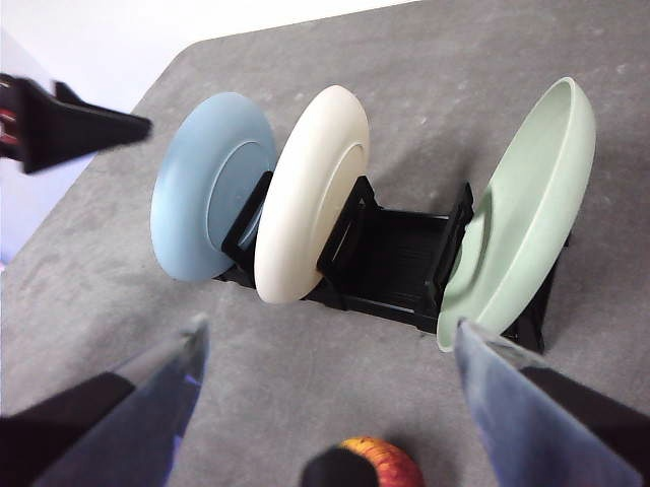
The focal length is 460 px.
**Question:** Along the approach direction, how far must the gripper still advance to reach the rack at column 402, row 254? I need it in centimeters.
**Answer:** 30.5 cm

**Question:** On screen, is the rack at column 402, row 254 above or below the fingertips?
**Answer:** above

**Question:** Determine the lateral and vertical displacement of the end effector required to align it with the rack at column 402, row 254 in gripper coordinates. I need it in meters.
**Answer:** 0.070 m right, 0.104 m down

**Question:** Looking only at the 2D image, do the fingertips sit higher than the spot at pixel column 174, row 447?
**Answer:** yes

